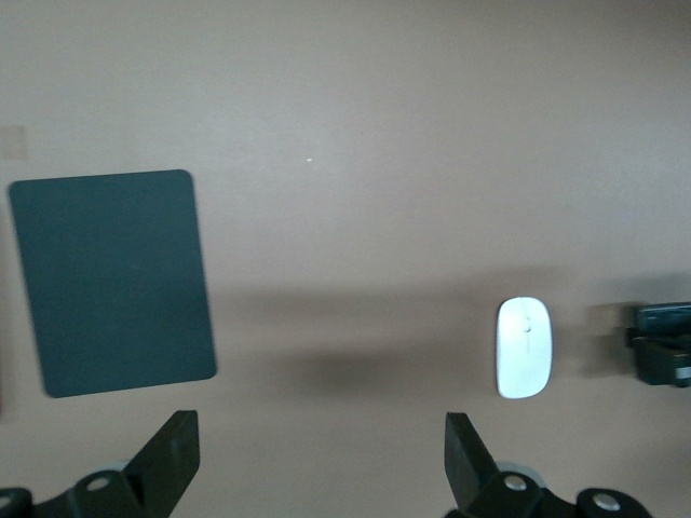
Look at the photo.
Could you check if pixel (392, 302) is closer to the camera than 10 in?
No.
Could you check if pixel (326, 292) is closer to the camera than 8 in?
No.
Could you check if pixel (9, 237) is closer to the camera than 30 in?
Yes.
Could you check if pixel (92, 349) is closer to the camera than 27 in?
Yes.
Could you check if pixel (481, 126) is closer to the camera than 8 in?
No.
